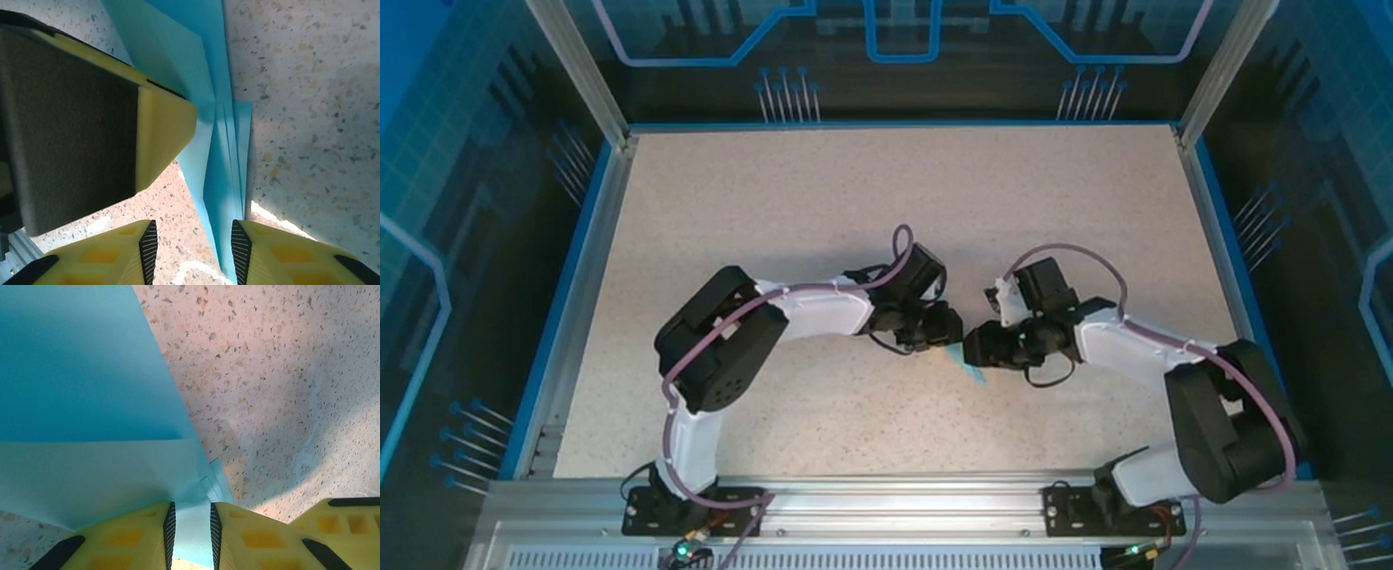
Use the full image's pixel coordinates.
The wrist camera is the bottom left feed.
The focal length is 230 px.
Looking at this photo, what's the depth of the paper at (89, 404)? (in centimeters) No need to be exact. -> Looks like 7cm.
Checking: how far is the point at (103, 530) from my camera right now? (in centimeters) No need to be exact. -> The camera is 7cm from the point at (103, 530).
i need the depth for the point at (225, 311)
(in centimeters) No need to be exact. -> About 9cm from the camera.
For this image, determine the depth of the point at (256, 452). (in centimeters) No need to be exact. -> Maybe 13cm.
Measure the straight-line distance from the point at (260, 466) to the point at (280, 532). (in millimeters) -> The distance is about 69mm.
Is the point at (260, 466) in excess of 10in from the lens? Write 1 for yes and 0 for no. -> 0
